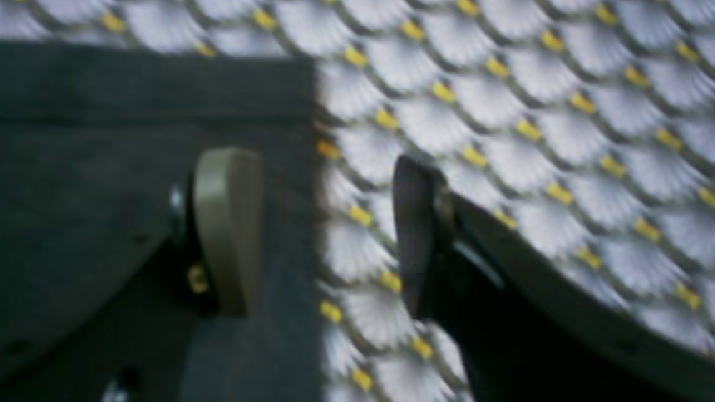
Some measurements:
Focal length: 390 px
Q1. What's the depth of the hem at (102, 78) in this frame? Roughly is fine.
A1. The distance between the lens and the hem at (102, 78) is 14 centimeters.

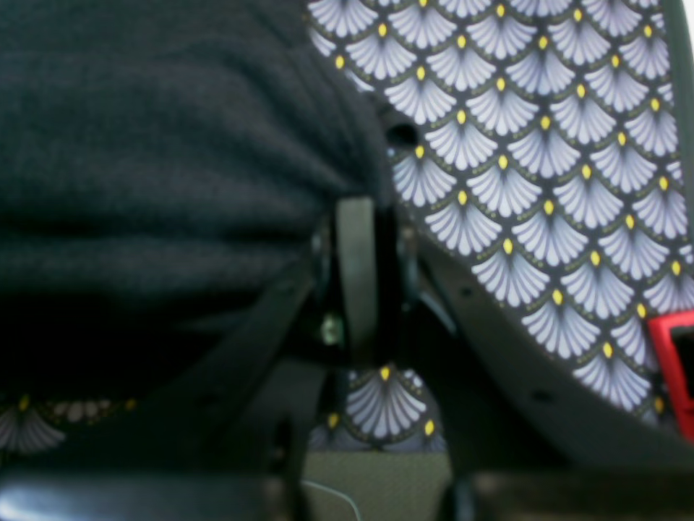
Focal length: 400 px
Q2. What's the depth of point (460, 236) in this frame? Roughly is fine.
A2. The distance between the lens and point (460, 236) is 17 centimeters.

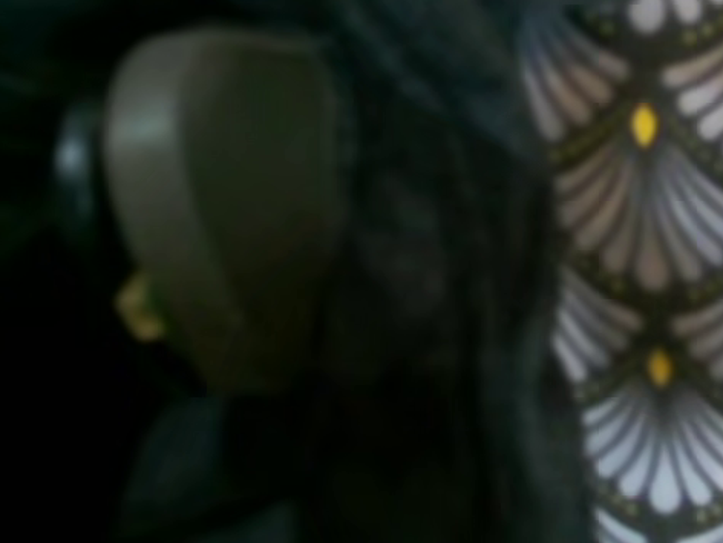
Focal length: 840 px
Q3. What's the depth of point (711, 238) in this frame? Roughly is fine.
A3. The distance between the lens and point (711, 238) is 12 centimeters.

